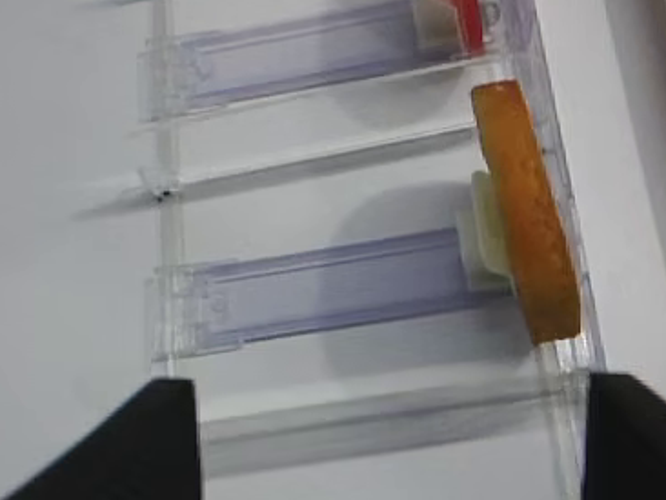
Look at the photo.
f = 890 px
| farther one between the point at column 126, row 473 and the point at column 161, row 206 | the point at column 161, row 206 |
| the point at column 161, row 206 / the point at column 592, row 17 distance | 21.3 centimeters |
| depth reading for the point at column 592, row 17 | 39.3 centimeters |
| viewer distance to the point at column 117, row 393 | 39.2 centimeters |
| depth of the point at column 333, row 222 | 39.2 centimeters |
| sensor-to-point at column 42, row 331 distance | 40.9 centimeters |
| the point at column 617, row 162 depth estimate | 37.0 centimeters |
